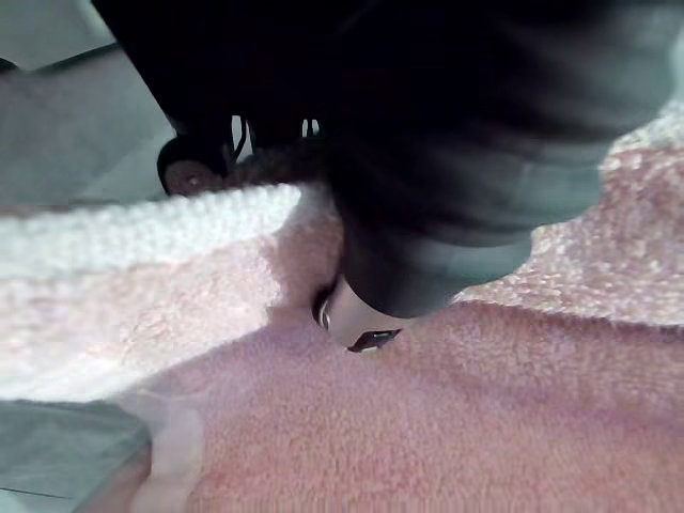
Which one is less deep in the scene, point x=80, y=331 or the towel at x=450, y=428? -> point x=80, y=331
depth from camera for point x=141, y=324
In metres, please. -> 0.091 metres
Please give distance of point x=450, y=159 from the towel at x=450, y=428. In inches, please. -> 4.1 inches
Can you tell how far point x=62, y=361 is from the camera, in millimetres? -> 80 millimetres
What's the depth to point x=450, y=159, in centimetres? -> 5.2 centimetres
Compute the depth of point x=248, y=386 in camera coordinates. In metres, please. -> 0.139 metres
